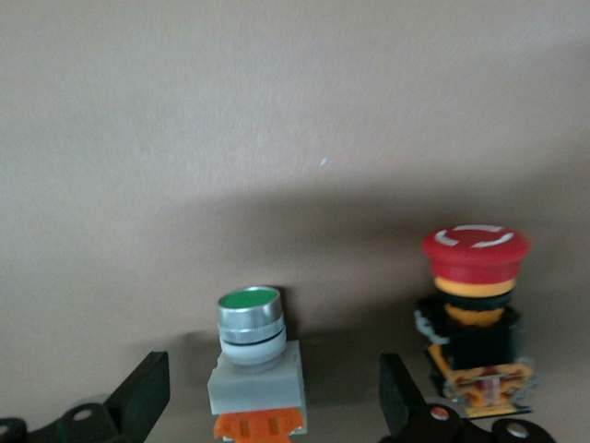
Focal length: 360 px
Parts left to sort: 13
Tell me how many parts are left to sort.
There are 13 parts left to sort.

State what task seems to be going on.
The gripper seems to be getting ready to pick up one of the push-button parts.

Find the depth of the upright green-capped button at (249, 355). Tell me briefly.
About 146 millimeters from the camera.

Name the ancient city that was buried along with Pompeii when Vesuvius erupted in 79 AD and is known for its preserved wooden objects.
That city was Herculaneum.

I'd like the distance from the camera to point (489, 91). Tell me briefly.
Approximately 151 millimeters.

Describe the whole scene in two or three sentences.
Two push-button parts sit on a plain greyish-beige surface: one has a green cap, a metallic ring and a pale body with an orange piece, and the other has a red mushroom-shaped cap on a yellow and black base. Two black gripper fingers reach in from the bottom edge, and soft shadows fall across the surface.

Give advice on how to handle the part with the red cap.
Grip it gently by its sturdy body or neck, and avoid pressing the cap or squeezing the exposed parts at its base.

